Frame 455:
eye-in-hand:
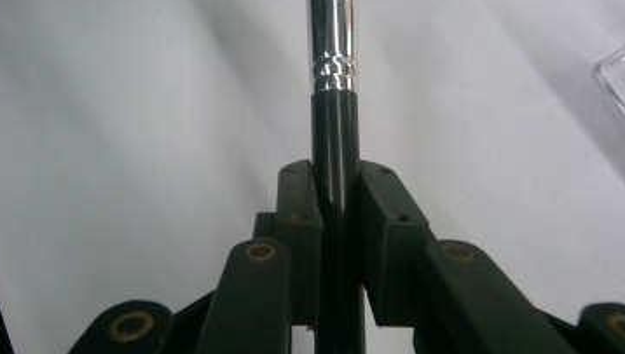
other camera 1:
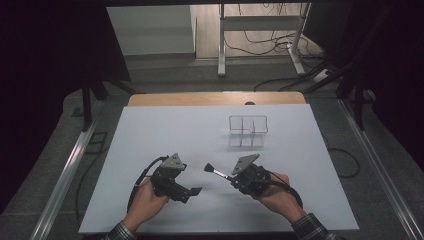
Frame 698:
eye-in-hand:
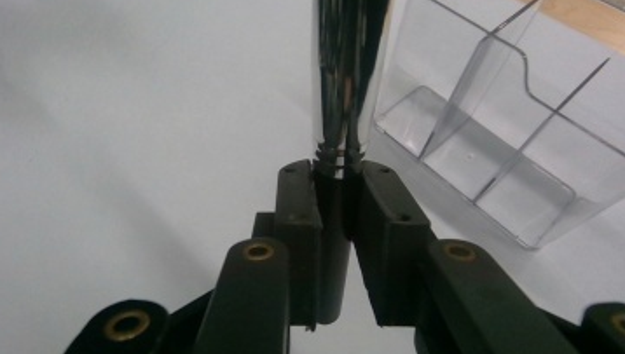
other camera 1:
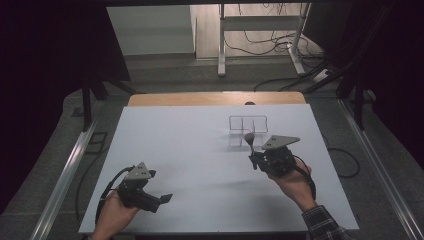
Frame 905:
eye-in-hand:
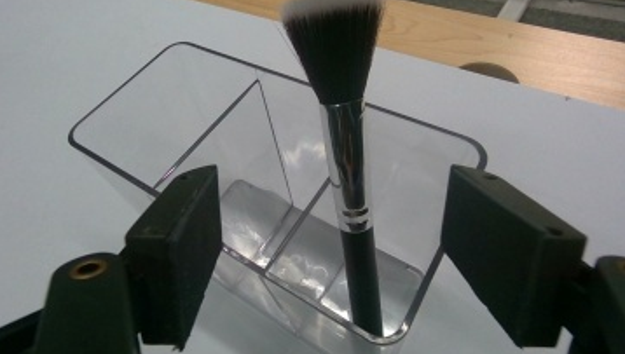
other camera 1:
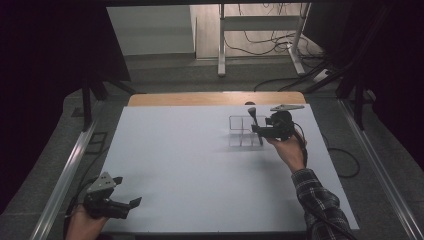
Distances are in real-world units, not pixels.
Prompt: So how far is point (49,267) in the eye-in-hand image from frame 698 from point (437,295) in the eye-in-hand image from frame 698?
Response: Around 21.4 centimetres

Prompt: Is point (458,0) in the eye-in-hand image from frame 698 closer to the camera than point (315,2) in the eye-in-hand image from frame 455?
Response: No

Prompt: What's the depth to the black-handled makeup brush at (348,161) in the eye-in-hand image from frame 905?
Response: Around 12.1 centimetres

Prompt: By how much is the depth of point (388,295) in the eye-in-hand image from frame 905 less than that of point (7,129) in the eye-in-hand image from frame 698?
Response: 5.7 centimetres

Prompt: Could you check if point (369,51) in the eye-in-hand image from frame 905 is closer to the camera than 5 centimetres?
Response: No

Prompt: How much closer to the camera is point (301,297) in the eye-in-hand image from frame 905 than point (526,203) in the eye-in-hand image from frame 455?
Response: 7.5 centimetres

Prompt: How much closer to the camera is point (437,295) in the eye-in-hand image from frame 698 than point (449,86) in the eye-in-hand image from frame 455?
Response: 12.4 centimetres

